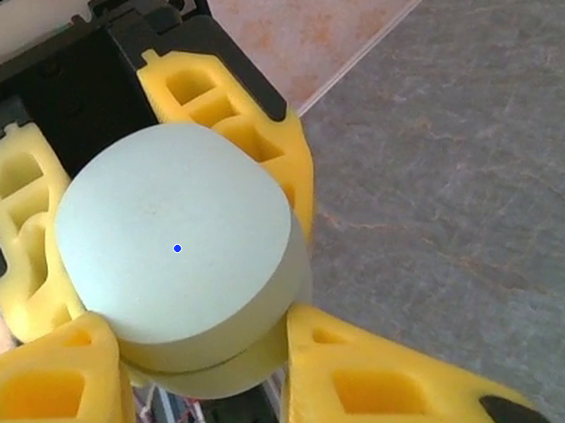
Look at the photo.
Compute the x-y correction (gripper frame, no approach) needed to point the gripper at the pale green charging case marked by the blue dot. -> left: 6 millimeters, up: 16 millimeters
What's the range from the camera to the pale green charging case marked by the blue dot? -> ~90 millimeters
